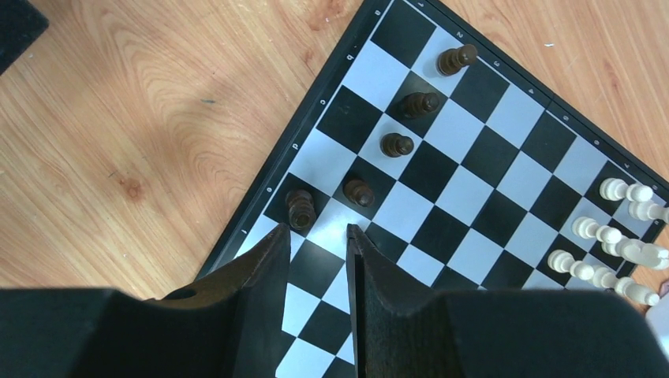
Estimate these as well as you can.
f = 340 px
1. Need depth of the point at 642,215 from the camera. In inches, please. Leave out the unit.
9.6
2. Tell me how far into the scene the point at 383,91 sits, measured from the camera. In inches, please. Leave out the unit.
8.4
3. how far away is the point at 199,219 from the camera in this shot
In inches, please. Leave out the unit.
8.9
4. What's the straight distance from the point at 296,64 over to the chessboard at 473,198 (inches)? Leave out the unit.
5.9
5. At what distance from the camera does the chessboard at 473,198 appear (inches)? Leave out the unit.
9.1
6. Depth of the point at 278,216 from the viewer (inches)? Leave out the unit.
8.5
